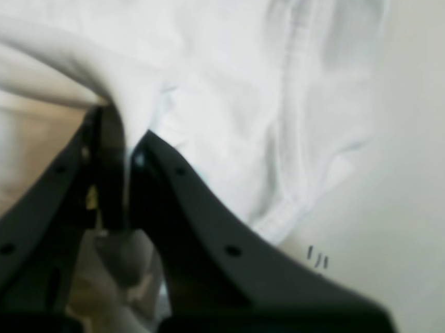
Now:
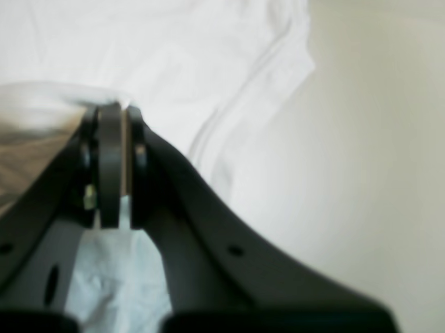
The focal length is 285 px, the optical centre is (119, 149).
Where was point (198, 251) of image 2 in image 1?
on the gripper
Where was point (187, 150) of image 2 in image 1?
out of view
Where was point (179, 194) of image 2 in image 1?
on the gripper
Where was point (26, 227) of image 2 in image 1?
on the gripper
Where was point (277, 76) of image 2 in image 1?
out of view
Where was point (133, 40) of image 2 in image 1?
out of view
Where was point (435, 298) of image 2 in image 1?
out of view
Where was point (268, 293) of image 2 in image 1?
on the gripper
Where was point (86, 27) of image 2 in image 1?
out of view
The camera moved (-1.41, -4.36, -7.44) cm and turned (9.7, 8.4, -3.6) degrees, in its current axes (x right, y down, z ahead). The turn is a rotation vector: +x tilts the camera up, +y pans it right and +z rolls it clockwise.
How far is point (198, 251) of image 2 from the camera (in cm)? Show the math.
Same point in image 1: it moves with the camera, so can't triangulate
Depth ≈ 6.1 cm
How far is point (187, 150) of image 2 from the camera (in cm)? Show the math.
Same point in image 1: out of view, so can't triangulate
Depth ≈ 20.8 cm
